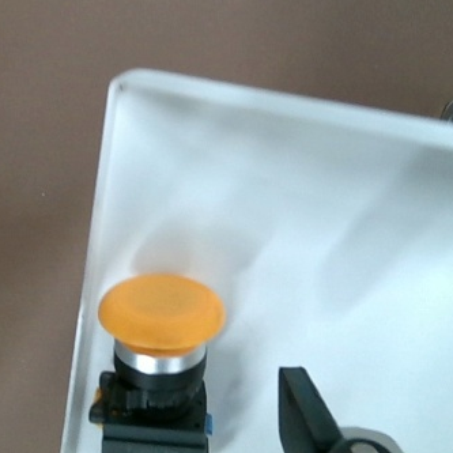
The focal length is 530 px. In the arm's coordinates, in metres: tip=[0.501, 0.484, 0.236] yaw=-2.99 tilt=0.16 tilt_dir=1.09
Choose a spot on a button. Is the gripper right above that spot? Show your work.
Button: pixel (154, 391)
Spot straight below the gripper: (129, 365)
Offset right in the picture ~ 0.008 m
Offset up in the picture ~ -0.009 m
Picture right, in the arm's axes = (cos(yaw), sin(yaw)) = (cos(-2.99), sin(-2.99)) = (-0.989, -0.151)
Picture up, in the arm's axes = (-sin(yaw), cos(yaw)) = (0.151, -0.989)
Move = offset right * picture right + offset up * picture up = 0.008 * (-0.989, -0.151) + (-0.009) * (0.151, -0.989) = (-0.009, 0.008) m
Goal = tip + move = (0.501, 0.484) + (-0.009, 0.008) = (0.492, 0.492) m
Distance to move = sqrt((-0.009)**2 + 0.008**2) = 0.012 m
Lined up (within 0.02 m)? 0.012 < 0.02, so yes
